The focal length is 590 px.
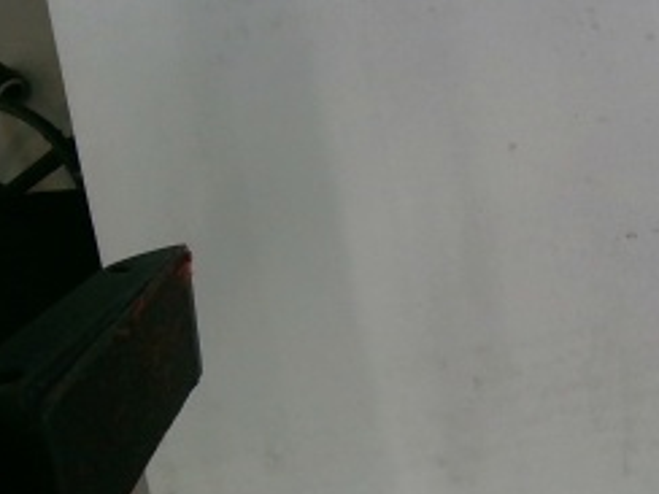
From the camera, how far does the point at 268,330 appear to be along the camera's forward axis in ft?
0.90

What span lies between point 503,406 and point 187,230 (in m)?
0.16

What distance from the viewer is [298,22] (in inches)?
9.81

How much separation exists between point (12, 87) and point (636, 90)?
121.1cm

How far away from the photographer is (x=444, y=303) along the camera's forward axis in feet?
0.83

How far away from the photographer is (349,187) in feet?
0.84

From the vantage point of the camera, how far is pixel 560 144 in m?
0.23

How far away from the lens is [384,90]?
0.807 ft

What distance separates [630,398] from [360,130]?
6.55 inches

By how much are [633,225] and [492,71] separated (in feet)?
0.29

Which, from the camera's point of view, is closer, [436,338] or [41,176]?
[436,338]

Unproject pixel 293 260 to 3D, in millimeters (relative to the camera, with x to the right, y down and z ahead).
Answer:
(-15, 6, 266)

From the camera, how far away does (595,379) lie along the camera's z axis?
0.25 metres

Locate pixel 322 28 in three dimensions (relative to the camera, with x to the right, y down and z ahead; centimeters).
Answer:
(-0.2, -9.2, 24.7)

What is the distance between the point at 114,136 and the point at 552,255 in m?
0.20

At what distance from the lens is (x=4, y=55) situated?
122.8cm

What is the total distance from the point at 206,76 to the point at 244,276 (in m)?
0.09

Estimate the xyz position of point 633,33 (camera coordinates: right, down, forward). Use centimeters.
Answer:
(12.3, -8.7, 22.2)

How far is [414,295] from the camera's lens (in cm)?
25.7

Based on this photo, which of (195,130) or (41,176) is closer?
(195,130)
